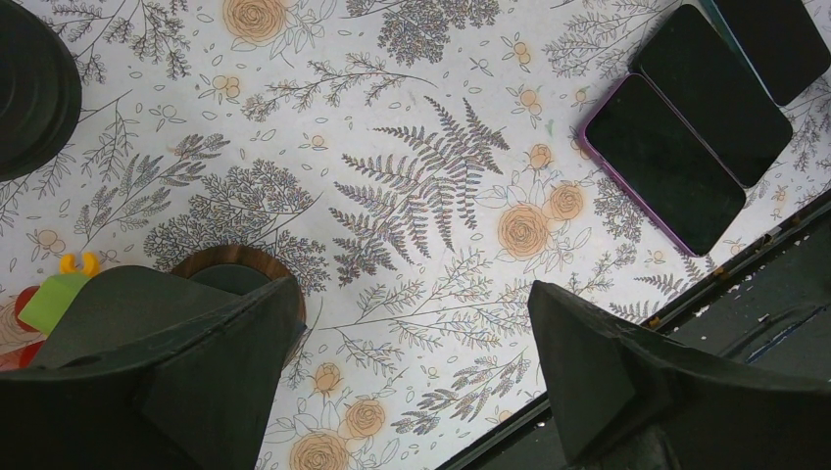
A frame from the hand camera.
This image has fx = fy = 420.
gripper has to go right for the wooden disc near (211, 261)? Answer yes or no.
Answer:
No.
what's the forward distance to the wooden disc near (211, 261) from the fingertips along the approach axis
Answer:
About 8 cm.
